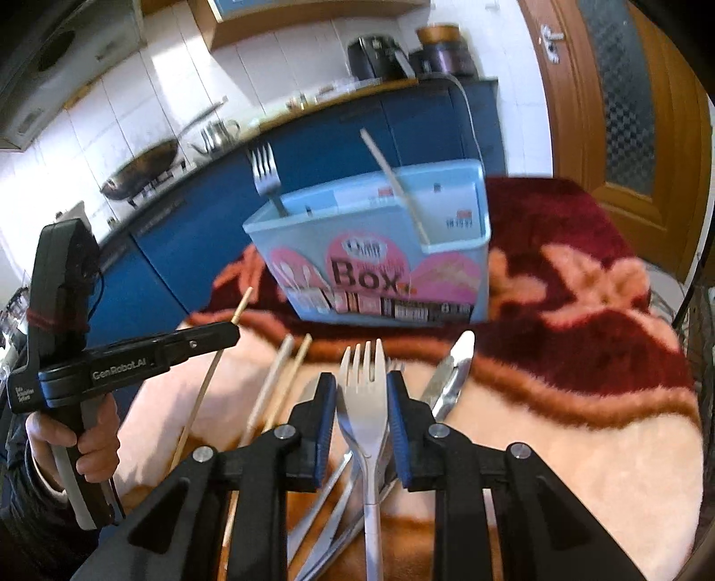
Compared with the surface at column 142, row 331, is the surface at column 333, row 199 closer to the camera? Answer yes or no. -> yes
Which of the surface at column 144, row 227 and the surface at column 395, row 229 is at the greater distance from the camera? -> the surface at column 144, row 227
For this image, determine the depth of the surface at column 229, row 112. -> 85.0 centimeters
